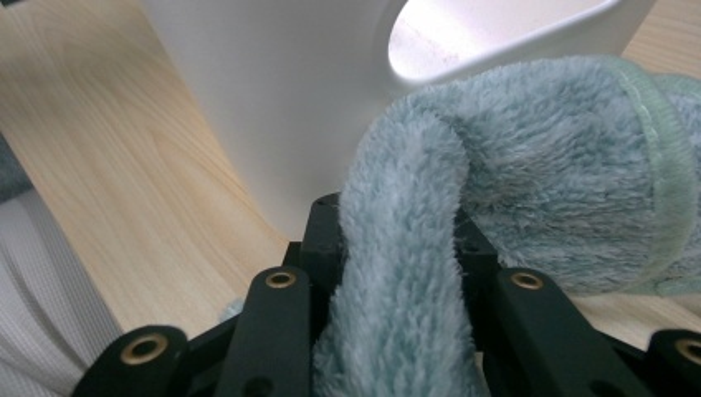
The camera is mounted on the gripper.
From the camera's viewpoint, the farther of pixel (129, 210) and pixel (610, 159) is pixel (129, 210).
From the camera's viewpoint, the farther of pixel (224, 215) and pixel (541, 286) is pixel (224, 215).
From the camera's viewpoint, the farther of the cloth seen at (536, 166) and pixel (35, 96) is pixel (35, 96).
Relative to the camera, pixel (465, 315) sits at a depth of 7.3 cm.
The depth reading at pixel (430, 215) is 7.3 cm.
